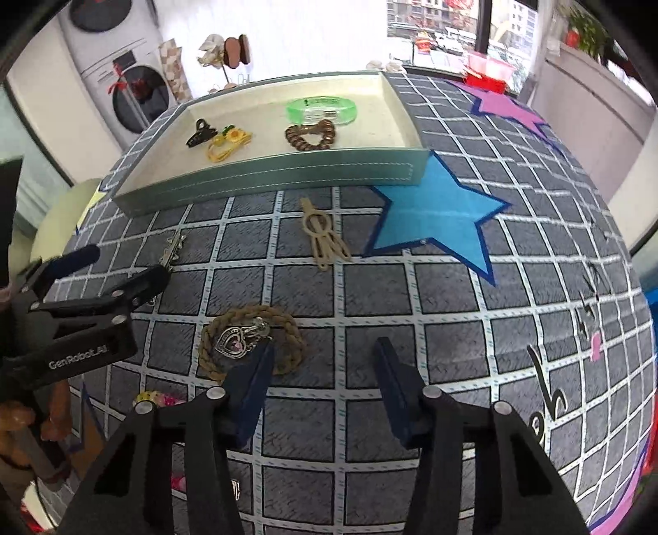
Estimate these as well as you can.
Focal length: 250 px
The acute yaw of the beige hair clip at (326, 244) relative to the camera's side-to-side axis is 66 degrees.
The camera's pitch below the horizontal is 60 degrees.
